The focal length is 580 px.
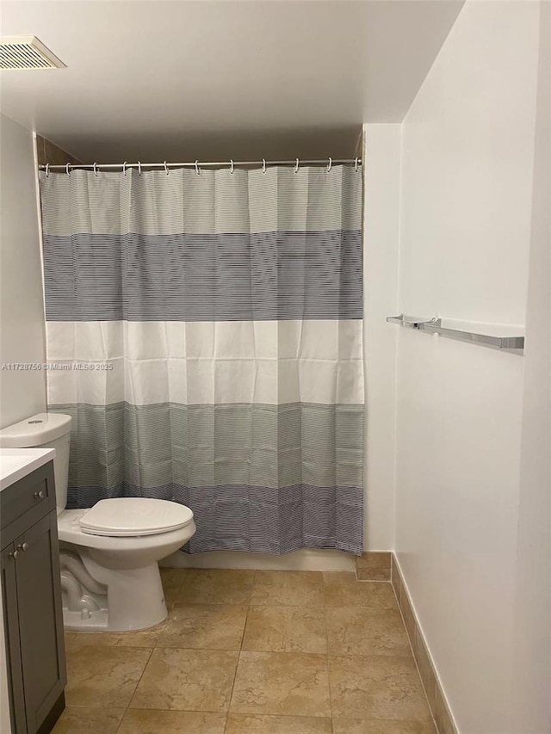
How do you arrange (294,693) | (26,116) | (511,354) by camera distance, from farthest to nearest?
(26,116) → (294,693) → (511,354)

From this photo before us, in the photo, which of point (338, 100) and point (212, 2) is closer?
point (212, 2)

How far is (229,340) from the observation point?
9.31 feet

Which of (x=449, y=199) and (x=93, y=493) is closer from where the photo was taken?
(x=449, y=199)

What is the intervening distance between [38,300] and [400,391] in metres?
1.79

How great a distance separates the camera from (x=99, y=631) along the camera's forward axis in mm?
2502

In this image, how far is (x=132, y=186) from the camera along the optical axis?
9.14ft

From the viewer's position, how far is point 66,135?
2801 millimetres

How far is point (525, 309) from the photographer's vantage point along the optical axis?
116cm

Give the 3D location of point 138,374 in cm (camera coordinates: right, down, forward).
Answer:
(-68, 4, 288)

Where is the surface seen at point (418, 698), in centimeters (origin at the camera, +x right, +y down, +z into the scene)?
(50, 116, 204)

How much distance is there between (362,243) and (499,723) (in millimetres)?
2002

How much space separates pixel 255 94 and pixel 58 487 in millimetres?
1884

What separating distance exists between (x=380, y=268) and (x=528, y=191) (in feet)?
5.29

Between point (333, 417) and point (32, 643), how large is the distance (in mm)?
1599

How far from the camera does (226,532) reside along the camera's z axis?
2955mm

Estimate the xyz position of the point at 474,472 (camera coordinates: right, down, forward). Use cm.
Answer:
(52, 27, 151)

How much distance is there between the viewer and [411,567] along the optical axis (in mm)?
2426

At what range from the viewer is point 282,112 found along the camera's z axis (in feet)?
8.11

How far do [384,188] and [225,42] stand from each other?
1.13m

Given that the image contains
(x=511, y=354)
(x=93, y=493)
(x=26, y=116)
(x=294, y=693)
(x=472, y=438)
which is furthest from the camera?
(x=93, y=493)

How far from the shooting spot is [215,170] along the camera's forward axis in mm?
2754
